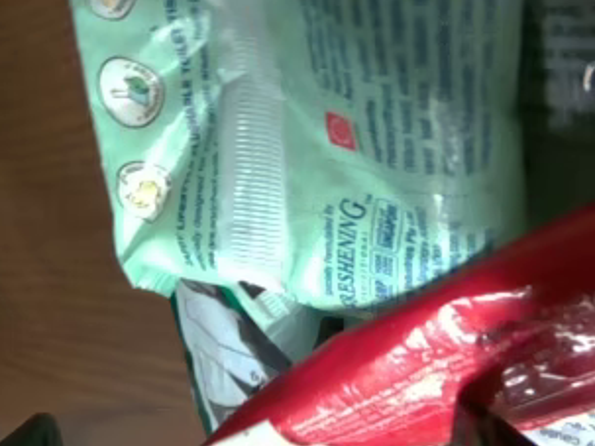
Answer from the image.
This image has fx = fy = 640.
<question>Let me check the distance from point (x=167, y=378) to point (x=273, y=327). I need it in millimeters.</question>
<answer>Around 100 mm.</answer>
<question>Tell me the distance from the viewpoint to point (x=319, y=61). I need it in millimeters.</question>
<answer>Around 83 mm.</answer>
<question>whether point (x=167, y=378) is farther from the viewer than point (x=521, y=199)</question>
<answer>Yes.</answer>
